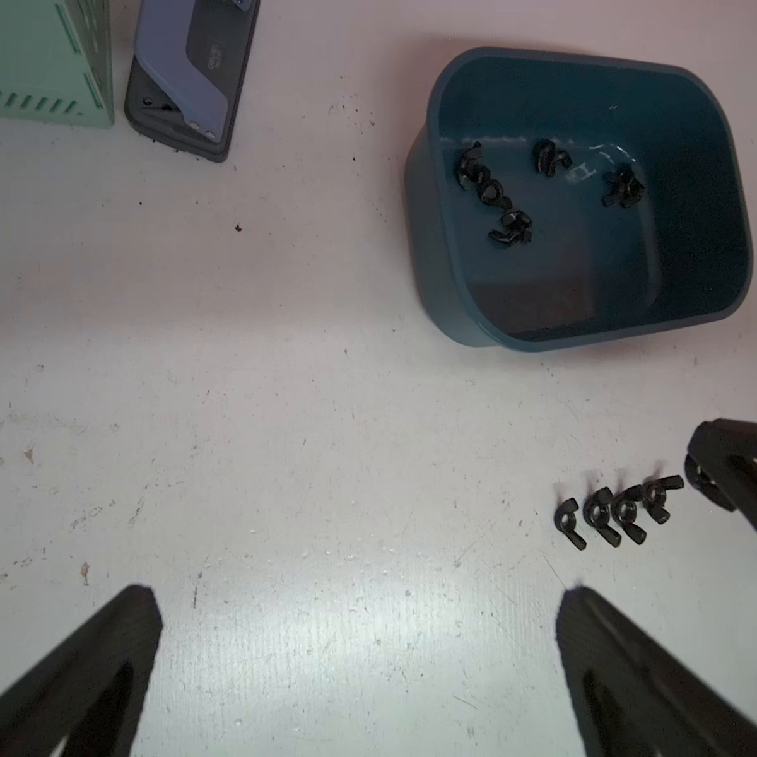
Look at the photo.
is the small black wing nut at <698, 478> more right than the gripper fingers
Yes
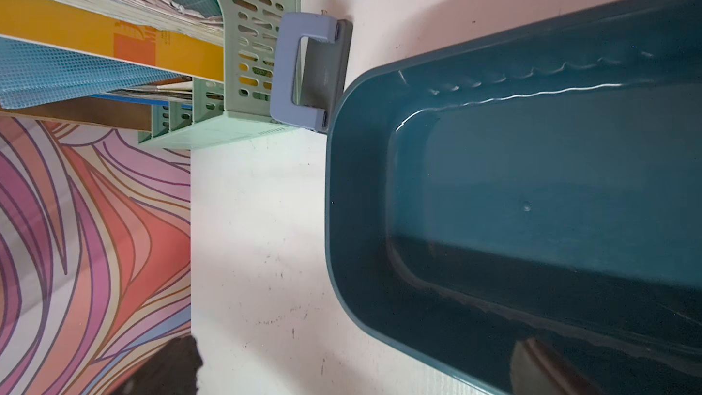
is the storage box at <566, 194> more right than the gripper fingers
Yes
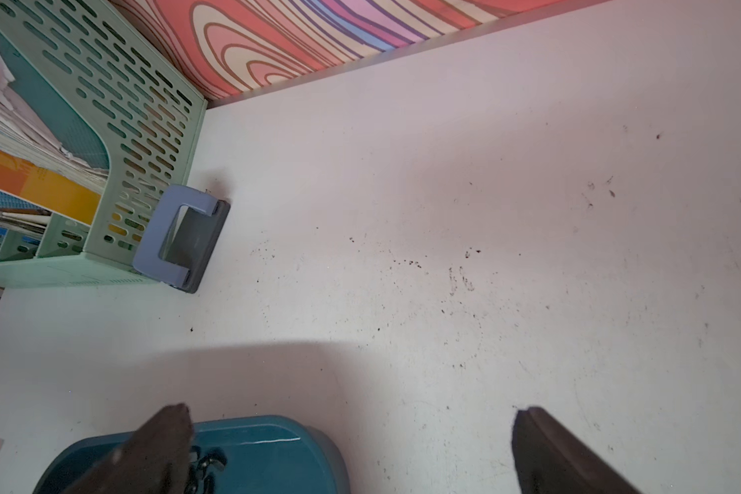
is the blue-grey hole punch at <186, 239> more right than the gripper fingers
No
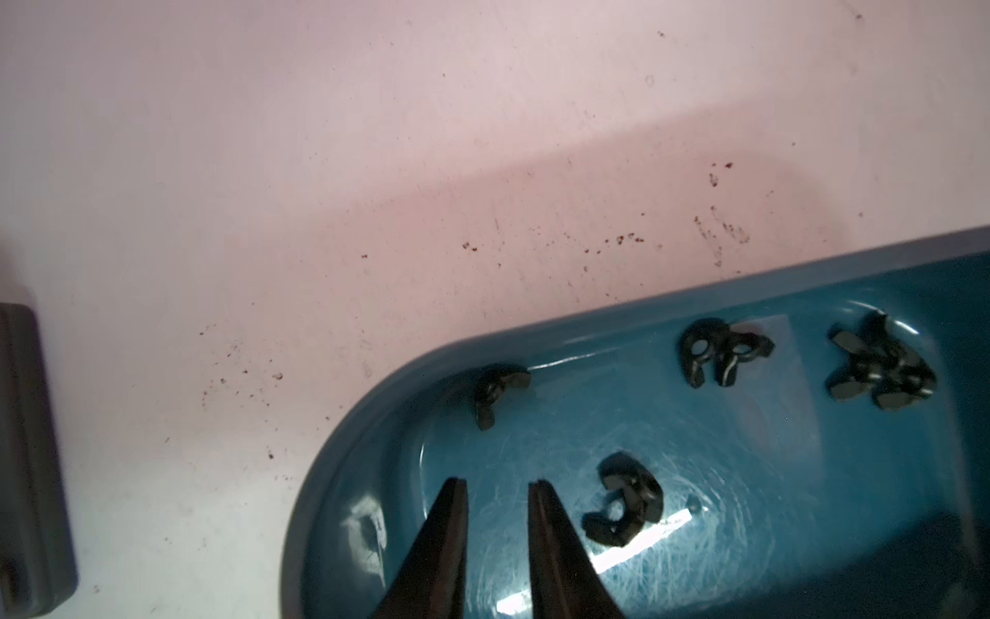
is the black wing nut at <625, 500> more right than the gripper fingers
Yes
